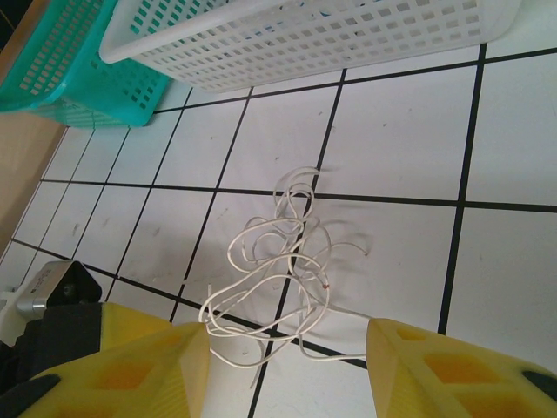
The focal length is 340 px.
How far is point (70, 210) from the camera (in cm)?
45.2
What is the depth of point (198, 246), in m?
0.30
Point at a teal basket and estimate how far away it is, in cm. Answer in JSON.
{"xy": [118, 91], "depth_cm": 36.5}
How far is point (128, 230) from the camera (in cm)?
36.4
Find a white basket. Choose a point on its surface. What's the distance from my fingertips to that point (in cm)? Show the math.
Where the fingertips would meet: pixel (285, 339), depth ≈ 9.3 cm
White basket: pixel (219, 45), depth ≈ 25.7 cm
Forward = object depth − fingertip depth = 25.7 − 9.3 = 16.4 cm
Right of the fingertips ≈ -4.6 cm
Down from the fingertips ≈ -16.0 cm
Distance = √(forward² + right² + down²) = √(16.4² + (-4.6)² + (-16.0)²) = 23.4 cm
